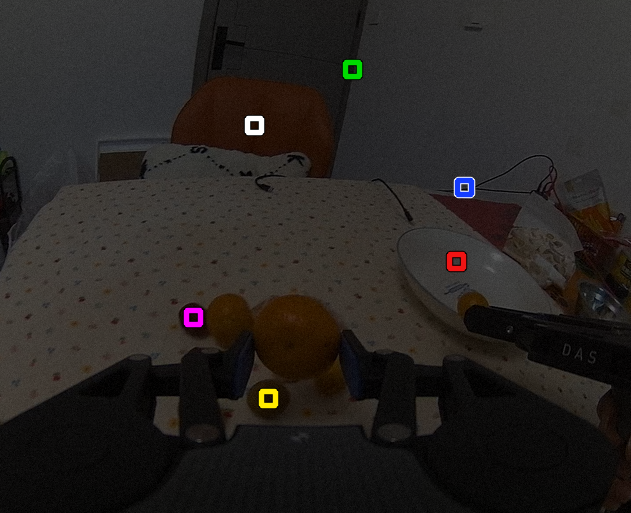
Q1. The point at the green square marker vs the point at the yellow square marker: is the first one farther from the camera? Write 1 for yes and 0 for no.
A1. 1

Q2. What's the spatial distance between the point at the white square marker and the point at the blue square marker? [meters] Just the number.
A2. 0.789

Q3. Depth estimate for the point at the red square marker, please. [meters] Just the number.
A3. 0.413

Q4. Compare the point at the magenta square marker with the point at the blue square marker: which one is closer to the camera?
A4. point at the magenta square marker

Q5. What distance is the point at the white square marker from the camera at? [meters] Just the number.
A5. 0.936

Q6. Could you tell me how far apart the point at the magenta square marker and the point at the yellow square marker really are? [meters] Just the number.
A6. 0.088

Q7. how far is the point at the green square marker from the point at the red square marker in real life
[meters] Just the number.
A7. 1.680

